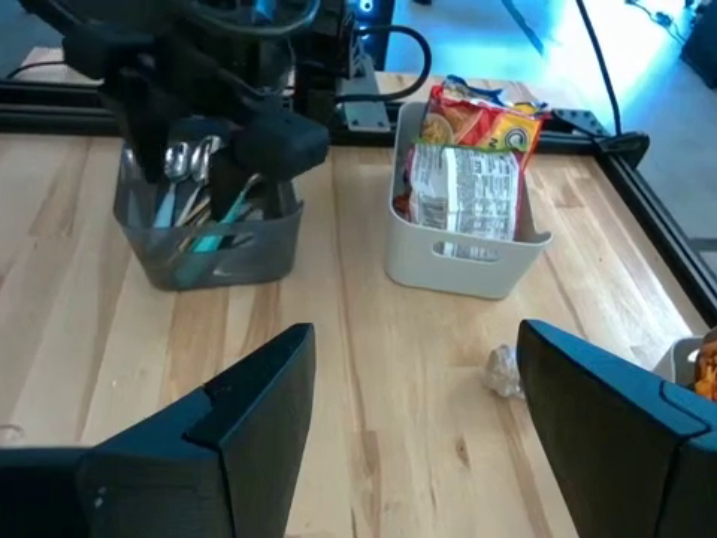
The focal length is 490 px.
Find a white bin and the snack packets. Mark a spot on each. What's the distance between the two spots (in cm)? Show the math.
White bin: at (466, 256), depth ≈ 40.5 cm
Snack packets: at (466, 171), depth ≈ 42.7 cm
Gap in the image plane ≈ 7.5 cm
Depth gap = 42.7 - 40.5 = 2.2 cm
Distance = √(gap in the image plane² + depth gap²) = √(7.5² + 2.2²) = 7.8 cm
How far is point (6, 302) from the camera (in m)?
0.375
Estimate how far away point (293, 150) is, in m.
0.293
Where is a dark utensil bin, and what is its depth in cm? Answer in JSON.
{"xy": [250, 245], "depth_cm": 38.1}
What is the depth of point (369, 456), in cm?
33.9
